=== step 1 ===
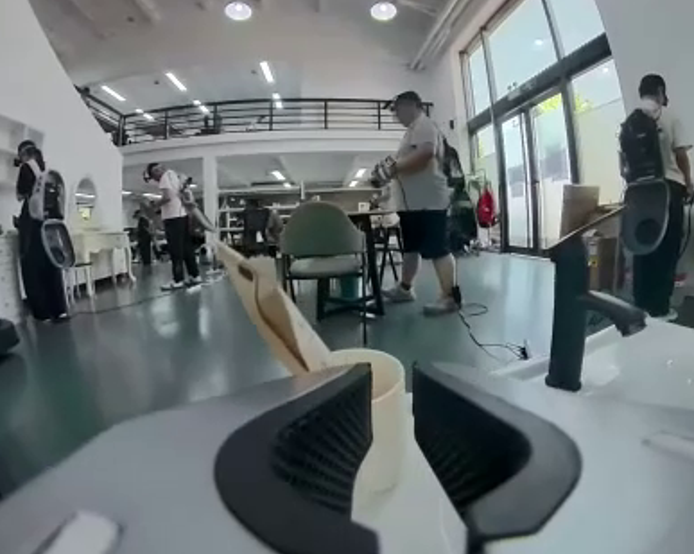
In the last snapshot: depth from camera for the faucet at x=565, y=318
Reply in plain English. 0.24m.
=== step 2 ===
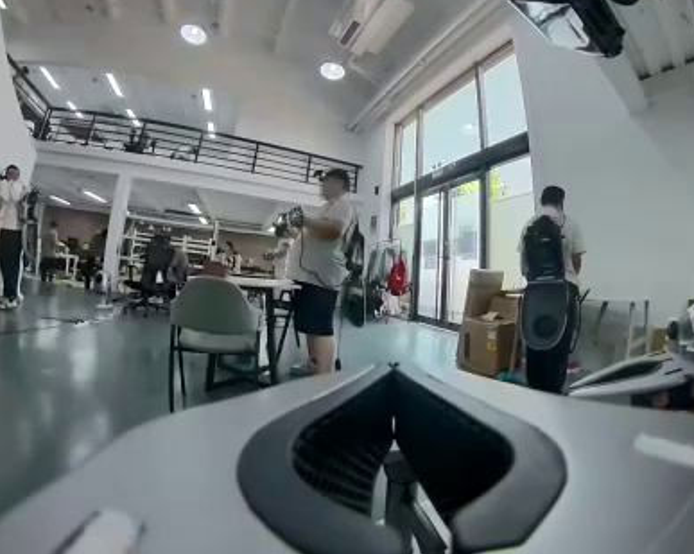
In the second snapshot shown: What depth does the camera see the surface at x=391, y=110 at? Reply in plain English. About 5.41m from the camera.
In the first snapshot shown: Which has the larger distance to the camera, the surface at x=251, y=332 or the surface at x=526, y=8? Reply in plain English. It would be the surface at x=526, y=8.
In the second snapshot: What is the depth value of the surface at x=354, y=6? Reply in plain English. Approximately 3.20m.
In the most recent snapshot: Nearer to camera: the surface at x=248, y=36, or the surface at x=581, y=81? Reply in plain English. Pretty sure it's the surface at x=581, y=81.
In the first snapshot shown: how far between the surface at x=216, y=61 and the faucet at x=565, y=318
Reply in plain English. Estimated: 8.22m.
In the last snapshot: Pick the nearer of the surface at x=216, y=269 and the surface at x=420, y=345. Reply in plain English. The surface at x=216, y=269, by the look of it.
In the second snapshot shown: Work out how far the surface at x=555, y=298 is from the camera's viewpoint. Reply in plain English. The depth is 1.48m.
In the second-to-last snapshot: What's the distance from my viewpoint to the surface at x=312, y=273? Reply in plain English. I'd estimate 1.54m.
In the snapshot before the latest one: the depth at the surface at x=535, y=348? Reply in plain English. Around 1.10m.
